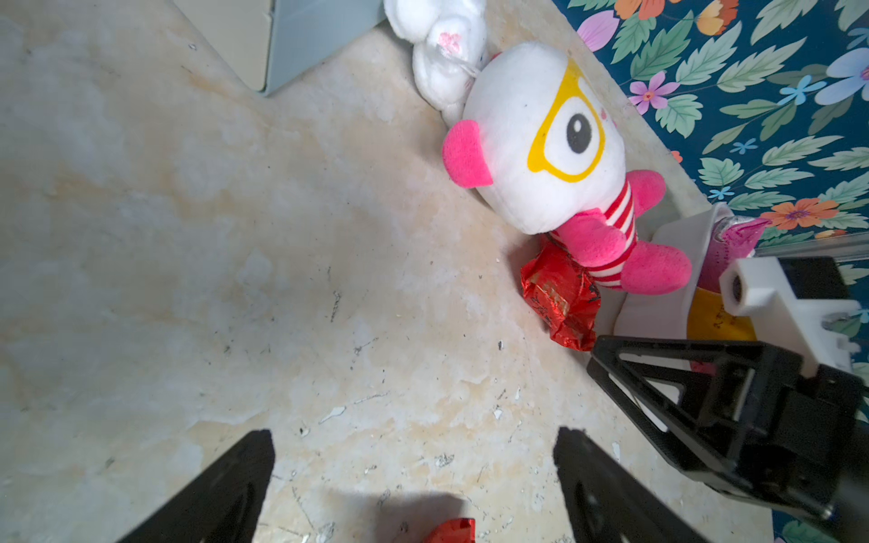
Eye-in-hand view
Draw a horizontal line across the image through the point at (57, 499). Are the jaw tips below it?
No.
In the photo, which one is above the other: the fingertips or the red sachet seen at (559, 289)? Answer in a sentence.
The red sachet seen at (559, 289) appears above the fingertips in the photo.
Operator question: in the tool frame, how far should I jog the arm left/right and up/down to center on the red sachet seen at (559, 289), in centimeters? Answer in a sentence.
Go 10.4 cm to the right and 2.5 cm down.
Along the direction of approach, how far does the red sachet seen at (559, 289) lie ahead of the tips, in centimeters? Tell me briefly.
13.5 cm more.
